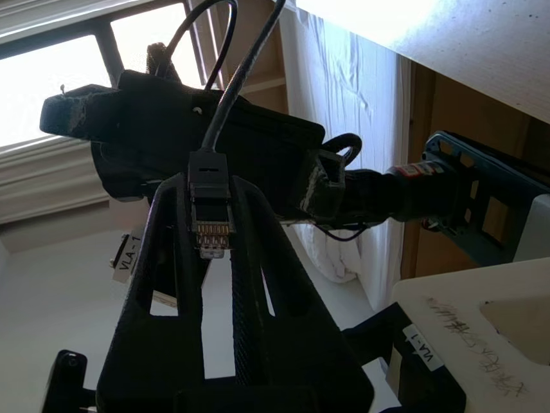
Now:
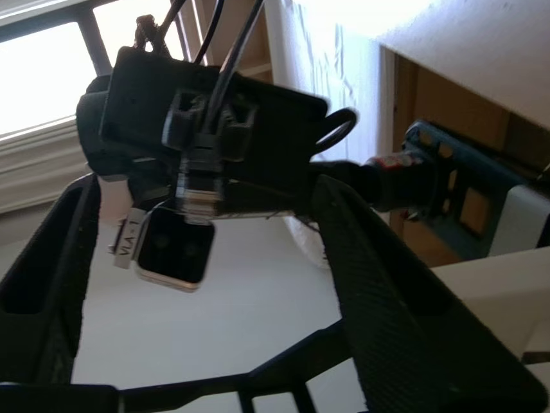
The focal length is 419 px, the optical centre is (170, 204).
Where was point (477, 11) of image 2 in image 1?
[501, 22]
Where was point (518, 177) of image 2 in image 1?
[542, 186]
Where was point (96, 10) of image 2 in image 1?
[113, 24]
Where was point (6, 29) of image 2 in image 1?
[25, 41]
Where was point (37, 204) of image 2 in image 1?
[51, 212]
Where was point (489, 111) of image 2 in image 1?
[507, 126]
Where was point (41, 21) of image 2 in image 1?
[60, 33]
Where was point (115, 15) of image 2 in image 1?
[132, 29]
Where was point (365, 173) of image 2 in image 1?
[386, 182]
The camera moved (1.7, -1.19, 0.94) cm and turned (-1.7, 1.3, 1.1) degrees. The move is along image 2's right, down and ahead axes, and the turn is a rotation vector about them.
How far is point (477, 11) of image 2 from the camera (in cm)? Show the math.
In image 1: (501, 22)
Lens distortion: too large to triangulate
Estimated depth ≈ 43.5 cm
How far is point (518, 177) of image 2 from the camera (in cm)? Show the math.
In image 1: (542, 186)
Lens distortion: too large to triangulate
Estimated depth ≈ 46.0 cm
